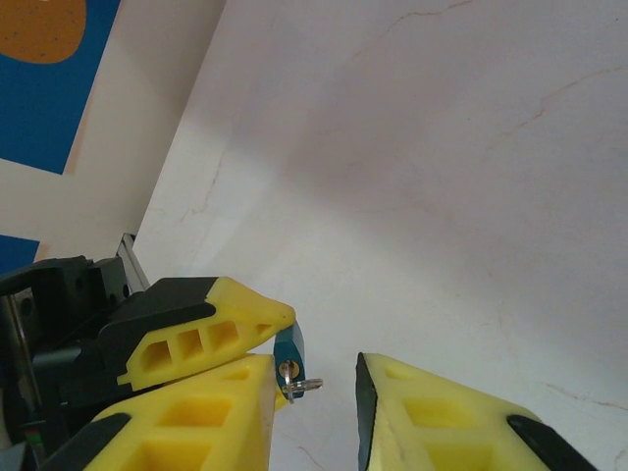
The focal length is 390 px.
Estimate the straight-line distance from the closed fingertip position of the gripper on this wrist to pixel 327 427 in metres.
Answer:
0.220

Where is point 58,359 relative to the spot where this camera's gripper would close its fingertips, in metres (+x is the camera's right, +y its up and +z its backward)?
(-0.085, -0.007, -0.032)

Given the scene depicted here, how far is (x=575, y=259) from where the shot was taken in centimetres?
19.4

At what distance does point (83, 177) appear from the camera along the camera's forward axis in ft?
2.087

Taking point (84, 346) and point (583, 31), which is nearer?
point (84, 346)

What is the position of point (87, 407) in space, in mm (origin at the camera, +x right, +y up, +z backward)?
(-78, -60, -134)

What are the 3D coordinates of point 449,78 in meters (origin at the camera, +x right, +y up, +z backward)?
(0.098, 0.111, -0.273)

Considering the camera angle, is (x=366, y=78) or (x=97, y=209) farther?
(x=97, y=209)

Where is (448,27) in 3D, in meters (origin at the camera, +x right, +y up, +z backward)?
(0.101, 0.153, -0.282)

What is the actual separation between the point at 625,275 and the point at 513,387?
7.7 centimetres

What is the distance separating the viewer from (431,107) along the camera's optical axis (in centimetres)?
27.8

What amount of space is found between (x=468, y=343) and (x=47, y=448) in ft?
0.669

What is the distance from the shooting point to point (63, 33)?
0.549 meters

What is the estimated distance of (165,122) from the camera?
0.667m

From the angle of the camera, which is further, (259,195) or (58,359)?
(259,195)

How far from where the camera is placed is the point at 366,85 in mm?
332

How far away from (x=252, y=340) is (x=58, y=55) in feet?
2.014

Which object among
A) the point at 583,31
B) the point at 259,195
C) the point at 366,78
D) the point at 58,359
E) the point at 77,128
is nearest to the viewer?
the point at 58,359

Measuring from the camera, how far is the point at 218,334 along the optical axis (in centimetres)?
14.6

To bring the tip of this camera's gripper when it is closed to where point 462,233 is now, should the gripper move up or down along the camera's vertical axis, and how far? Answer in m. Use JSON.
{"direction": "up", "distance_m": 0.035}

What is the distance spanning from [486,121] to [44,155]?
63.4 centimetres

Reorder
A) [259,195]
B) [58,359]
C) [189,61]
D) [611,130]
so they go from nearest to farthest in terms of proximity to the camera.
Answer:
[58,359]
[611,130]
[259,195]
[189,61]

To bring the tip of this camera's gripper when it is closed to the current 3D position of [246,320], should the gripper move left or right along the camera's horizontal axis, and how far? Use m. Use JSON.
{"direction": "left", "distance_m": 0.026}

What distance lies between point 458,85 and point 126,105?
0.554 metres

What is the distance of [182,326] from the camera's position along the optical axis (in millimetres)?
137

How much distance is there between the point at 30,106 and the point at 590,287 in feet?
2.294

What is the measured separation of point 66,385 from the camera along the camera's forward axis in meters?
0.126
